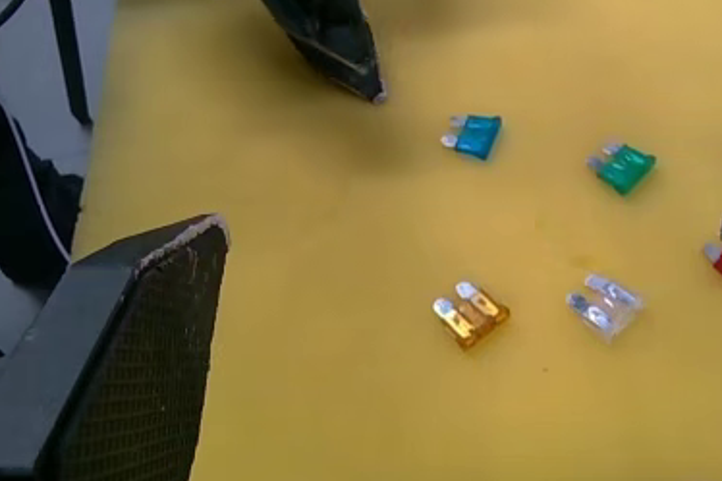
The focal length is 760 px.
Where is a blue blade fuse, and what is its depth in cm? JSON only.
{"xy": [610, 308], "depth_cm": 23.4}
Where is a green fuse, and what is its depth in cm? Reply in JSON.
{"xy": [624, 165], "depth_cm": 26.3}
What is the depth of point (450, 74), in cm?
30.7
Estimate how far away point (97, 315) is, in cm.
6.8
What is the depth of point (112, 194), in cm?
28.3
